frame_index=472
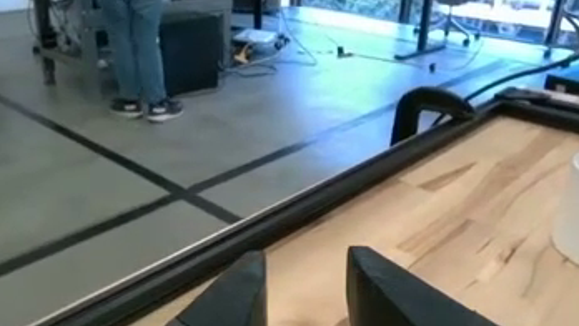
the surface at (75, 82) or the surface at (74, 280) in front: the surface at (74, 280)
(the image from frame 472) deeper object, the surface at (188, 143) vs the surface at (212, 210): the surface at (188, 143)
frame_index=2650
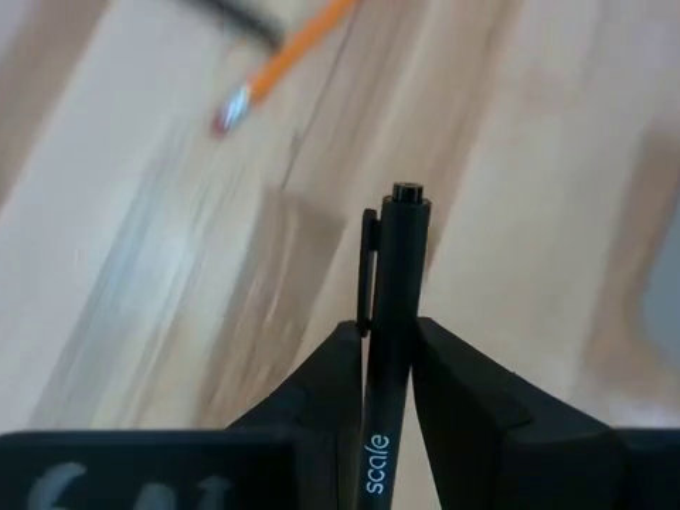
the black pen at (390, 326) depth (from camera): 0.3 ft
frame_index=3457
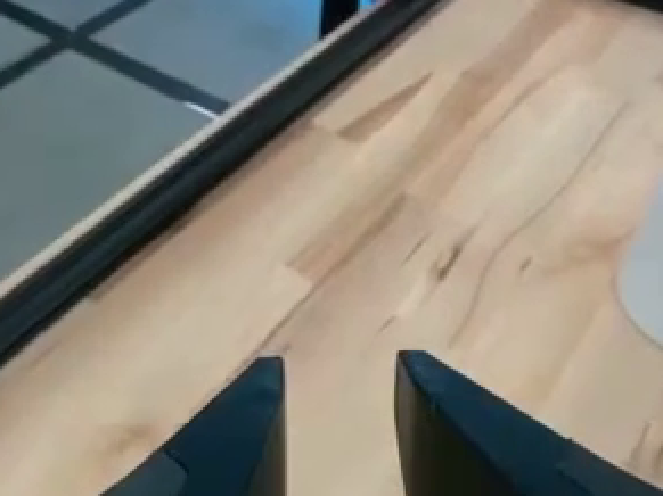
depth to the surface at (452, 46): 1.9 ft
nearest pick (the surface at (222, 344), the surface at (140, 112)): the surface at (222, 344)
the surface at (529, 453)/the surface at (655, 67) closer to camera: the surface at (529, 453)
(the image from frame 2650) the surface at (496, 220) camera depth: 0.7 ft
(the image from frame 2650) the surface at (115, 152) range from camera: 0.6 ft
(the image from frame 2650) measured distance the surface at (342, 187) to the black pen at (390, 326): 0.4 ft
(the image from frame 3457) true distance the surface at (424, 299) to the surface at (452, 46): 0.9 ft
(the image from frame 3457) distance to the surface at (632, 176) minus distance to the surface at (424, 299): 0.3 ft
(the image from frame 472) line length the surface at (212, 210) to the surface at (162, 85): 4.3 ft
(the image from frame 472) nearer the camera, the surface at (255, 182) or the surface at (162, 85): the surface at (255, 182)
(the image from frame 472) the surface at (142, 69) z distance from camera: 10.2 ft
